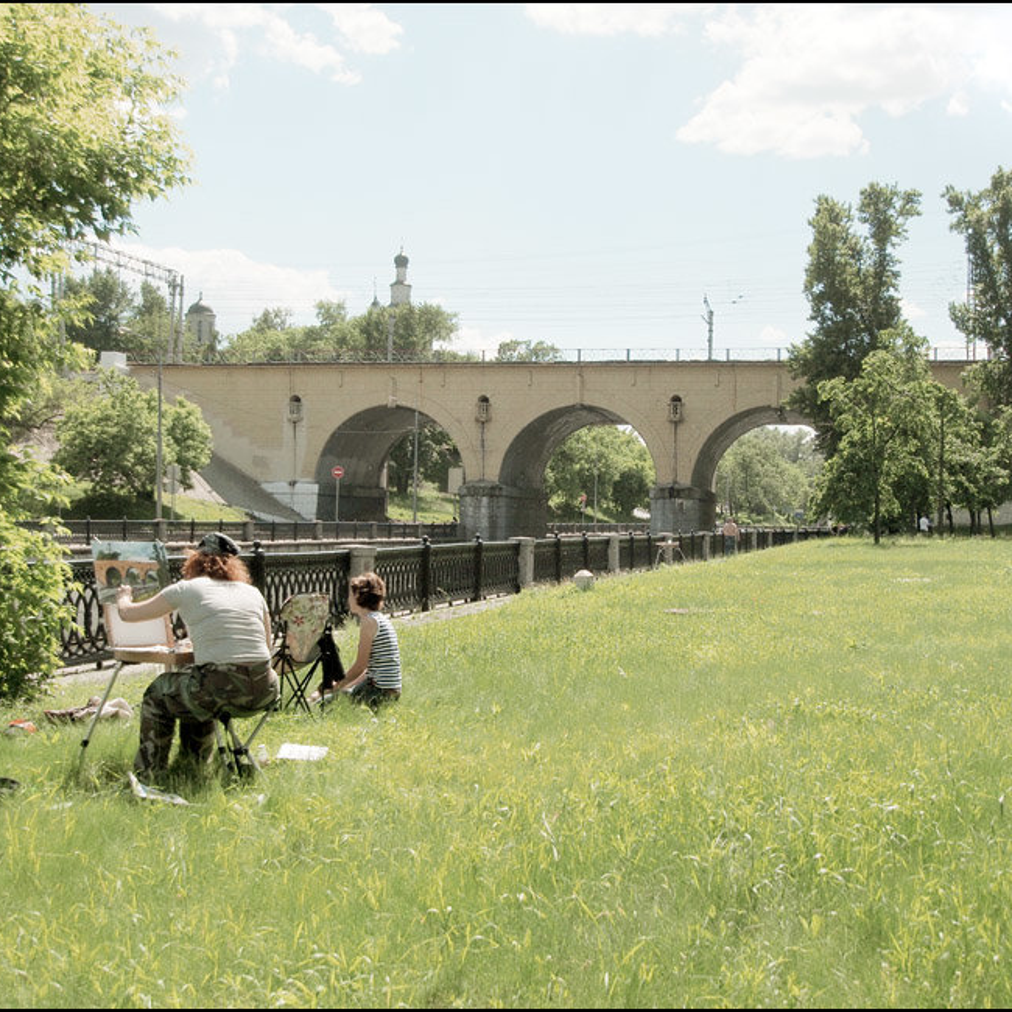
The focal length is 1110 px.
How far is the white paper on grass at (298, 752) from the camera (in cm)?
617.6
